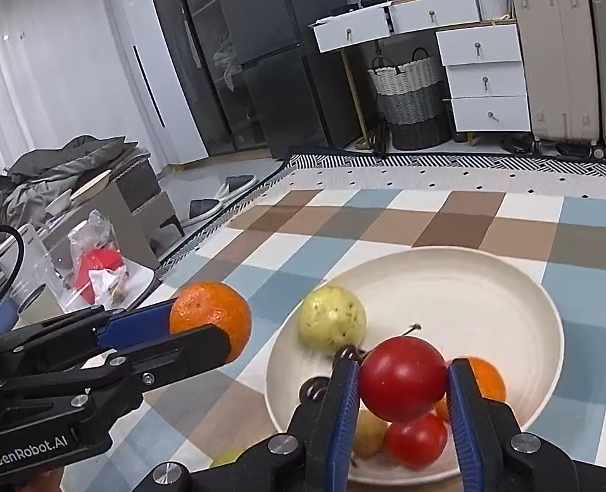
Checking the spot at pixel (339, 339) against the spot at pixel (166, 238), the farther from the camera turns out to be the spot at pixel (166, 238).
Seen from the camera, the spot at pixel (432, 35) lies at a depth of 7 feet.
In this image, the depth of the spot at pixel (287, 185) is roughly 8 feet.
The spot at pixel (156, 441) is at a depth of 1 foot.
Going straight from the spot at pixel (242, 201) to the spot at pixel (287, 185) covers 1 foot.
Of the two, the spot at pixel (559, 218) and the spot at pixel (242, 201), the farther is the spot at pixel (242, 201).
A straight line from the spot at pixel (432, 35) to the spot at pixel (339, 339) would be 8 feet long.
The spot at pixel (559, 218) and the spot at pixel (166, 238) sit about 7 feet from each other.
